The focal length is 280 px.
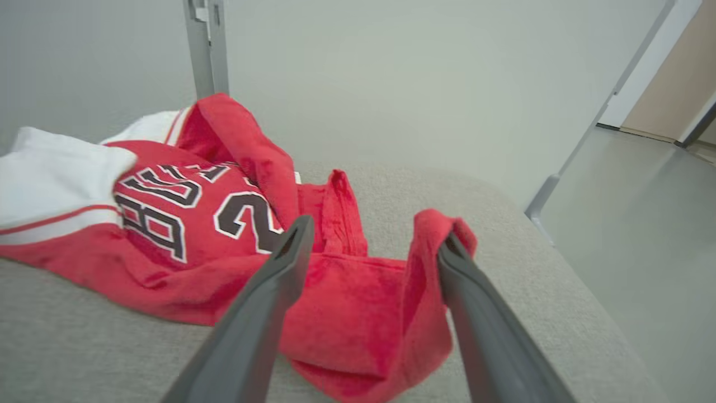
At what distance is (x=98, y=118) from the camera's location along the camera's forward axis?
647 mm

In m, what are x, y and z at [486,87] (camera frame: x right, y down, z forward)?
(0.316, -0.278, 0.674)

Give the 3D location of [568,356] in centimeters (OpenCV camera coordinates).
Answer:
(16.1, 12.0, 20.5)

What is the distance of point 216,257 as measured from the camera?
19.1cm

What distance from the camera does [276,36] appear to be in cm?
57.1

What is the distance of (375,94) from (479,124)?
0.296 meters

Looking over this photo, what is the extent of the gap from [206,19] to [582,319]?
76.5 centimetres

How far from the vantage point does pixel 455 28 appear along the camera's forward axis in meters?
0.590

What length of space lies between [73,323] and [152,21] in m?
0.639

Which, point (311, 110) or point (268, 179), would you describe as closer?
point (268, 179)

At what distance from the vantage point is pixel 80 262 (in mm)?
169

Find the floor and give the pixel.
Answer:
(644, 234)

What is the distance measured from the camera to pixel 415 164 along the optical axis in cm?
78.2

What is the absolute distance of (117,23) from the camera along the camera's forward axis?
0.539 metres

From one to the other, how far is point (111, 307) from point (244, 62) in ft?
1.872

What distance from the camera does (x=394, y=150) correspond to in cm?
75.4

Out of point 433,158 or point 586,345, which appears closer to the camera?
point 586,345

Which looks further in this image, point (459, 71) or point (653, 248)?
point (653, 248)
